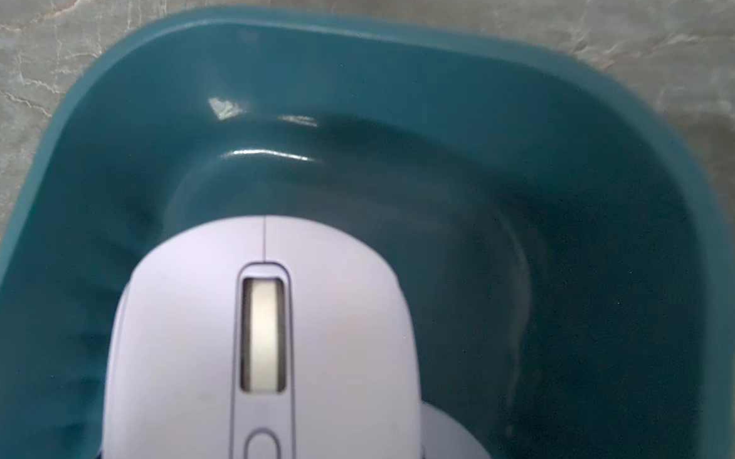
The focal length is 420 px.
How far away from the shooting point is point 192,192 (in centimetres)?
15.0

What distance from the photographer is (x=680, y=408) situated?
0.106 metres

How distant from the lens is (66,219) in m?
0.104

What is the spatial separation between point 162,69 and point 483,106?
0.295 feet

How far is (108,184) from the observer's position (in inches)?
4.55

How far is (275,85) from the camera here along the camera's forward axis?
0.124m

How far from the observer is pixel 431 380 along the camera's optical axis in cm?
15.2

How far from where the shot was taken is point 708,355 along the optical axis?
4.01 inches

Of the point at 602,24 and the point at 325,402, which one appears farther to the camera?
the point at 602,24

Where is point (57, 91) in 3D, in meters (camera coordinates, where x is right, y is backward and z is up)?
(-0.147, -0.171, 0.062)

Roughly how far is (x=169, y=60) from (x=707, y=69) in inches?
7.36

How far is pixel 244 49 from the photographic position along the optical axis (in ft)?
0.368

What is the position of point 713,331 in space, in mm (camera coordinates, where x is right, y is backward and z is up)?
(64, -102, -18)

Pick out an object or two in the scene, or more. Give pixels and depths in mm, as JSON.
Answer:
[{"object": "lavender mouse", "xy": [261, 395], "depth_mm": 68}]

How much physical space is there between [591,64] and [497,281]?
8.7 cm

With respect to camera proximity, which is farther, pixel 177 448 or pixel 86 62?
pixel 86 62

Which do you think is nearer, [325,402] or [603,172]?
[325,402]

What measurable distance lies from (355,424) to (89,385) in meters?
0.109
